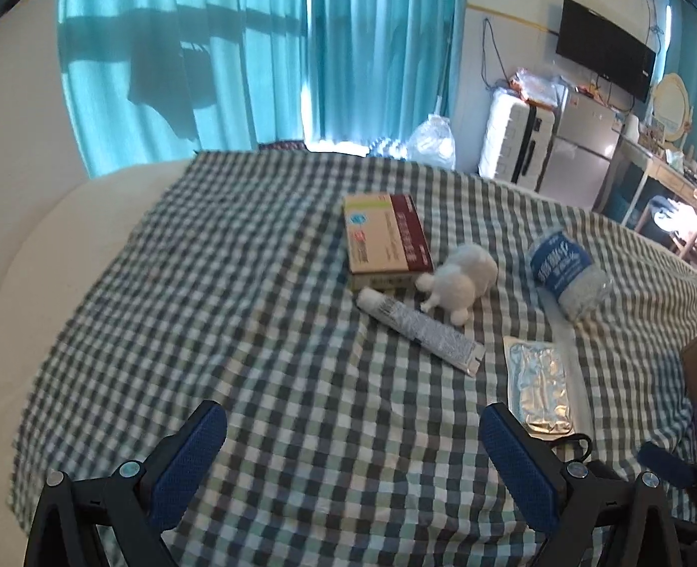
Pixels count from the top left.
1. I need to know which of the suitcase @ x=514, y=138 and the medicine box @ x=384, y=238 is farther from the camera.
suitcase
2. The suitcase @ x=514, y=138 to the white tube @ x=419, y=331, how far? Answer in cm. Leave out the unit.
151.9
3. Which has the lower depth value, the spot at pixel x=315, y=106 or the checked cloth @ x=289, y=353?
checked cloth @ x=289, y=353
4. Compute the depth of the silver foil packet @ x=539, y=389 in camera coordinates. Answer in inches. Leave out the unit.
8.1
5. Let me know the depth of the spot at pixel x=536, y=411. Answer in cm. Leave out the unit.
19.2
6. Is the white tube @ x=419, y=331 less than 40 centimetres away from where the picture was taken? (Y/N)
Y
